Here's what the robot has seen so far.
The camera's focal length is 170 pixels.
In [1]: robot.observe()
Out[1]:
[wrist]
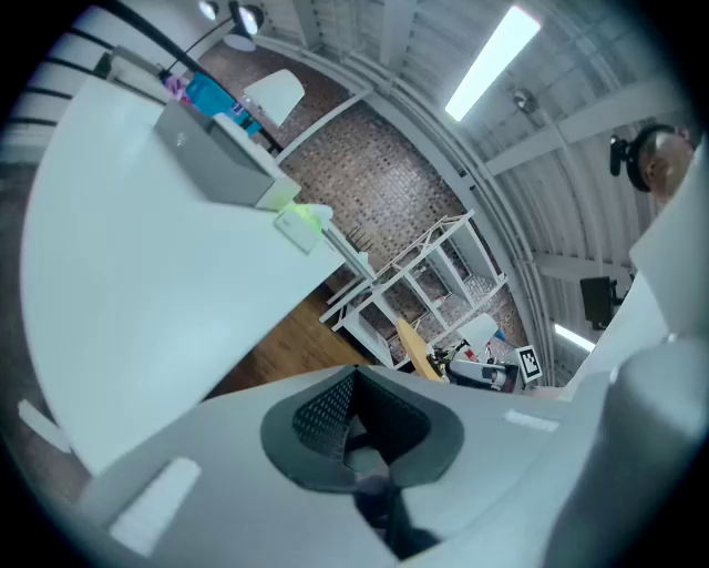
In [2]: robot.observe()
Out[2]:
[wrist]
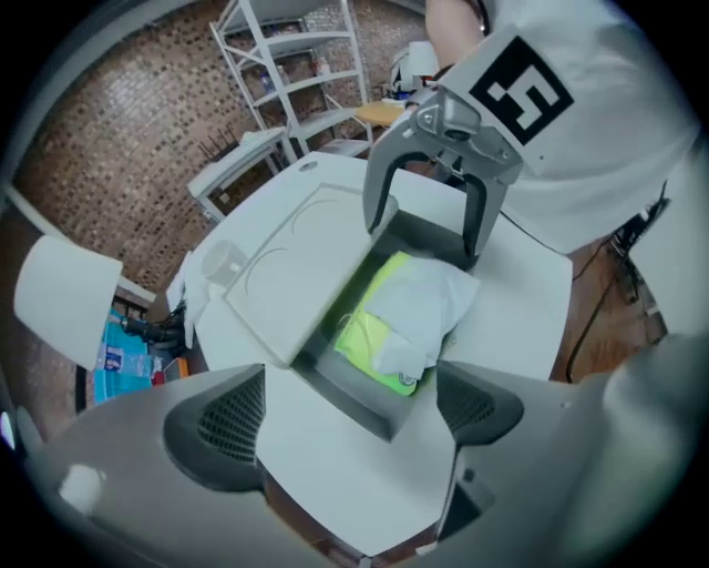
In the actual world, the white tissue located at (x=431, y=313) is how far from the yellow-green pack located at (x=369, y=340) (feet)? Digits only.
0.2
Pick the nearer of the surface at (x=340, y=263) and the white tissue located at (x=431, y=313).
white tissue located at (x=431, y=313)
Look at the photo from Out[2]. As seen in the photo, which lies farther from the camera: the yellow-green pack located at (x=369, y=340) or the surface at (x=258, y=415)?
yellow-green pack located at (x=369, y=340)
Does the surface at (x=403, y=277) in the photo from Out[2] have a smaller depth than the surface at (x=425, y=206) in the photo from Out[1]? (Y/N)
Y
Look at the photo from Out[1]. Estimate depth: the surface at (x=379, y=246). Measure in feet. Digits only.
7.9
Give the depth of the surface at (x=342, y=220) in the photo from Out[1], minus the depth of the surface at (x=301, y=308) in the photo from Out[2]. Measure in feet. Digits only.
7.0
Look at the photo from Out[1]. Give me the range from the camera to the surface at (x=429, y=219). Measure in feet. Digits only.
7.5
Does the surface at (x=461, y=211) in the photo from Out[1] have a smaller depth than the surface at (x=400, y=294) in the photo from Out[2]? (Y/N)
N
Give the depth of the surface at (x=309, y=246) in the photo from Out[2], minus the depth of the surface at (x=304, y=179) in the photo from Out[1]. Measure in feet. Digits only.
-6.5
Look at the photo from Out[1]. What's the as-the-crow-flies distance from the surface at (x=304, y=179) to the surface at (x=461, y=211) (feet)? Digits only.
8.1
